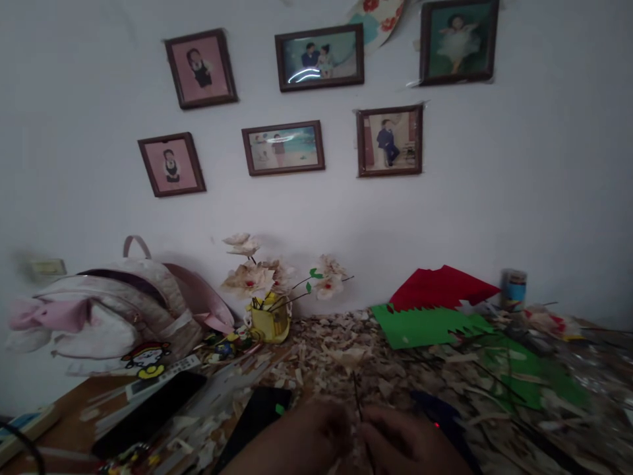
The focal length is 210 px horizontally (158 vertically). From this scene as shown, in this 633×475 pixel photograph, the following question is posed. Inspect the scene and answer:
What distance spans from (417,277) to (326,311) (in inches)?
11.81

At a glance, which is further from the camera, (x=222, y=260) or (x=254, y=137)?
(x=222, y=260)

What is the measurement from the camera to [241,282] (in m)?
0.330

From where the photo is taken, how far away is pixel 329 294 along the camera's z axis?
47.2 cm

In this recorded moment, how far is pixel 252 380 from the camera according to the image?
16.12 inches

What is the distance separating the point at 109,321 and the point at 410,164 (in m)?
0.755

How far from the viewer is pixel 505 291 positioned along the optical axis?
0.567 metres

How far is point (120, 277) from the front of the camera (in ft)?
1.733

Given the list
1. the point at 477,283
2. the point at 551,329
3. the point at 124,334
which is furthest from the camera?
the point at 477,283

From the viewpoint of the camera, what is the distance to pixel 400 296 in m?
0.599

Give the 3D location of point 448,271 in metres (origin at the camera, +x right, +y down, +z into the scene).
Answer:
(0.364, 0.124, 0.583)

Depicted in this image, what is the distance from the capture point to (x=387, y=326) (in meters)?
0.514

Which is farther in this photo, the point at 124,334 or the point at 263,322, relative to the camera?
the point at 263,322

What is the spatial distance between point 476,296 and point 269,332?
0.586 metres

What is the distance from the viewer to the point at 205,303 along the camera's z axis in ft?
2.038

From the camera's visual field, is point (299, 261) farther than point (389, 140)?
Yes

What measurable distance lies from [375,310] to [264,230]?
1.402ft

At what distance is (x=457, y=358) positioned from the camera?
41.6cm

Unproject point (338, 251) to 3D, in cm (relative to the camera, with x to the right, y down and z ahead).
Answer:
(6.1, 5.3, 58.6)

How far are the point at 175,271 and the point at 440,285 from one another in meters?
0.764

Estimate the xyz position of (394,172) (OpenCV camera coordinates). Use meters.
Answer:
(0.195, -0.216, 0.520)

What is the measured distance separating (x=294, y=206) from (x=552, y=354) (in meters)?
0.716

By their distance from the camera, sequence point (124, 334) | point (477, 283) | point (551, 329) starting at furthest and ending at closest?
1. point (477, 283)
2. point (551, 329)
3. point (124, 334)
